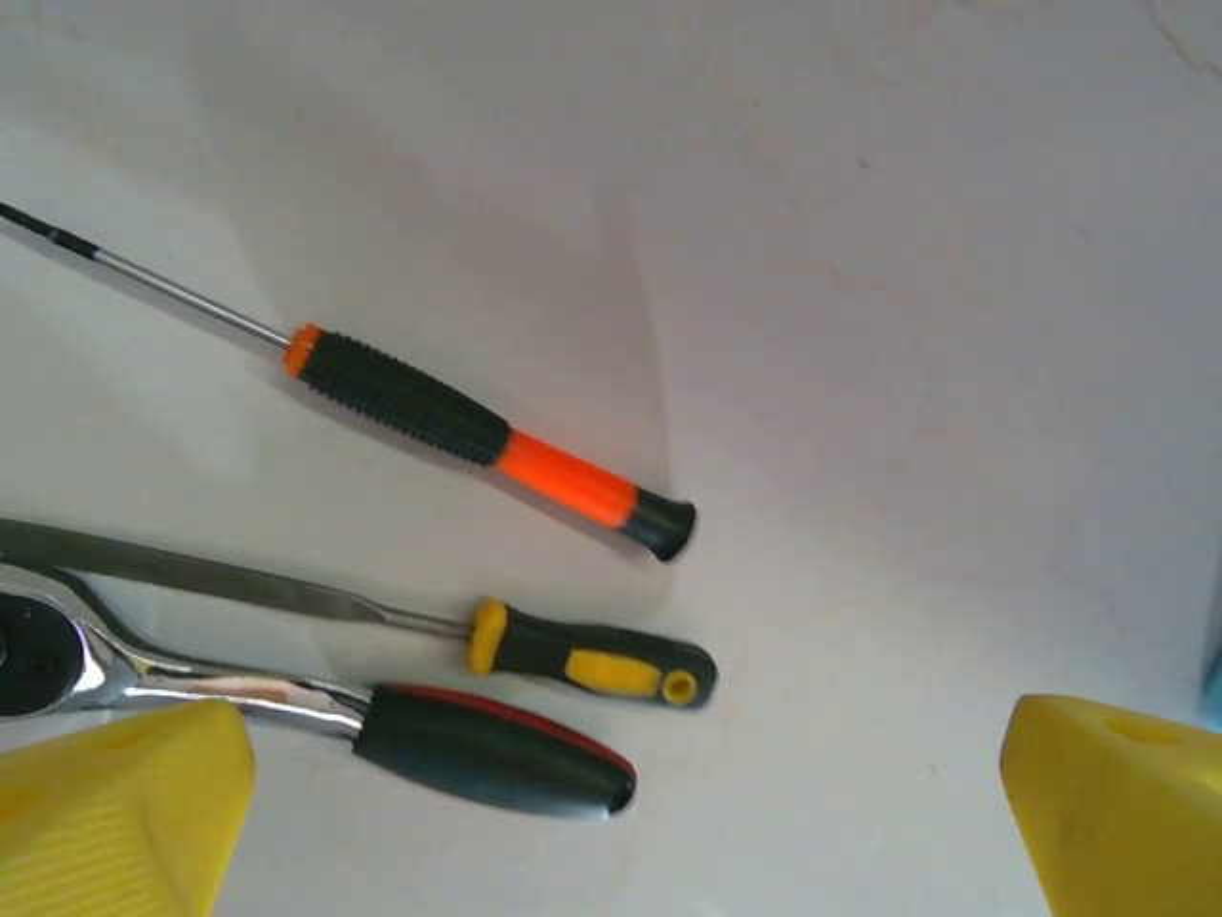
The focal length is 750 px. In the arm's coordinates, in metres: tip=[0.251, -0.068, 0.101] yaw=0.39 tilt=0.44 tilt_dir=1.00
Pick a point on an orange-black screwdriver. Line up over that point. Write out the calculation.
Orange-black screwdriver: at (478, 430)
Where the gripper would land: (487, 542)
Gap right in the image ≈ -0.003 m
Gap up in the image ≈ 0.027 m
Image right, in the arm's axes = (cos(yaw), sin(yaw)) = (cos(0.39), sin(0.39)) = (0.925, 0.380)
Image up, in the arm's axes = (-sin(yaw), cos(yaw)) = (-0.380, 0.925)
Move = gap right · image right + gap up · image up = -0.003 · (0.925, 0.380) + 0.027 · (-0.380, 0.925) = (-0.013, 0.024) m
New position = tip + move = (0.251, -0.068) + (-0.013, 0.024) = (0.238, -0.044) m
Length of the move = √((-0.013)² + 0.024²) = 0.027 m
Lined up already (within 0.02 m)? 0.027 ≥ 0.02, so no
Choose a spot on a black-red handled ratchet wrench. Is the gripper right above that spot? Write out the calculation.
Black-red handled ratchet wrench: at (489, 749)
Where the gripper would land: (487, 542)
Gap right in the image ≈ -0.005 m
Gap up in the image ≈ -0.043 m
Image right, in the arm's axes = (cos(yaw), sin(yaw)) = (cos(0.39), sin(0.39)) = (0.925, 0.380)
Image up, in the arm's axes = (-sin(yaw), cos(yaw)) = (-0.380, 0.925)
Move = gap right · image right + gap up · image up = -0.005 · (0.925, 0.380) + (-0.043) · (-0.380, 0.925) = (0.012, -0.042) m
New position = tip + move = (0.251, -0.068) + (0.012, -0.042) = (0.263, -0.110) m
Length of the move = √(0.012² + (-0.042)²) = 0.044 m
Lined up (within 0.02 m)? 0.044 ≥ 0.02, so no
